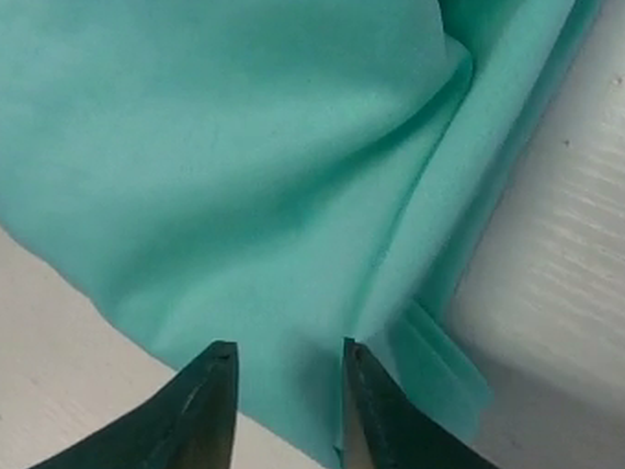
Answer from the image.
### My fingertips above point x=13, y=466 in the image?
yes

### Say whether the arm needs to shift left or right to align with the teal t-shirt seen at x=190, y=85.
left

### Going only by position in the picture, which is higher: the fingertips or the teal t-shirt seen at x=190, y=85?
the teal t-shirt seen at x=190, y=85

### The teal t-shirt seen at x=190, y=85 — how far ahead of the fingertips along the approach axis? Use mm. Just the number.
67

